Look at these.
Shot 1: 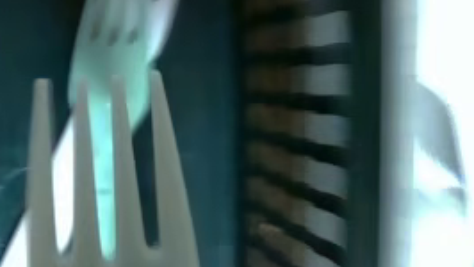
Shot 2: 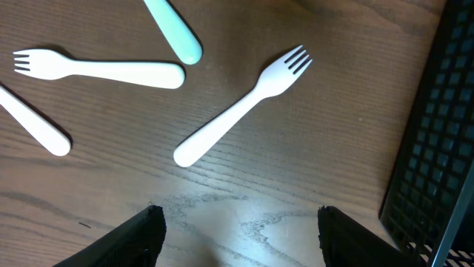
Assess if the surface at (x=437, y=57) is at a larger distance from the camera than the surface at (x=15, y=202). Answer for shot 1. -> yep
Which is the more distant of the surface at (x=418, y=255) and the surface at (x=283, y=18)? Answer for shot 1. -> It would be the surface at (x=418, y=255).
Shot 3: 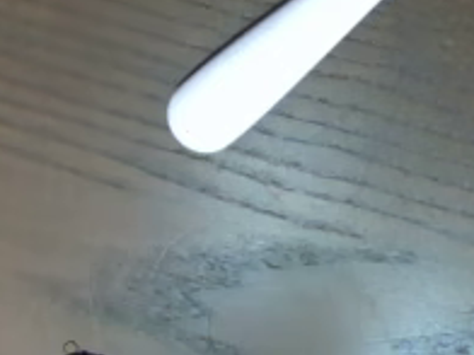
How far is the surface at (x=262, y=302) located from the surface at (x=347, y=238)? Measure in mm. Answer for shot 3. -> The distance is about 35 mm.
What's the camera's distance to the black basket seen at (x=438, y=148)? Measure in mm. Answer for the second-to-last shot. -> Close to 185 mm.
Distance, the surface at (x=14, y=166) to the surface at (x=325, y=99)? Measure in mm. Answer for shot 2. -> I get 319 mm.
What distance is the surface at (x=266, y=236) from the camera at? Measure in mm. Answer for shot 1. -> 208 mm.
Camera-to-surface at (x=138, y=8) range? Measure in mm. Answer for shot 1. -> 194 mm from the camera.
